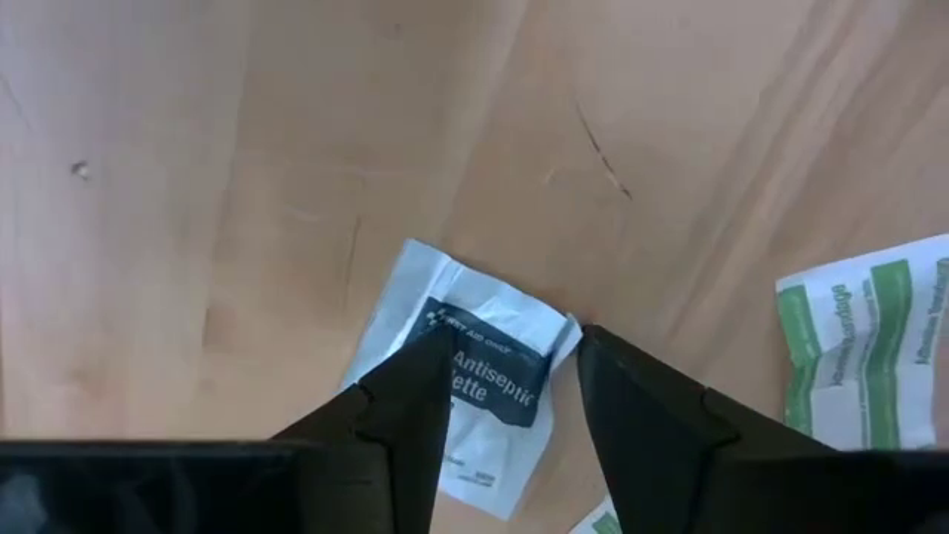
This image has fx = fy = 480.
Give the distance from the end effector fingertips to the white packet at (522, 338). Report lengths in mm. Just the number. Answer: 4
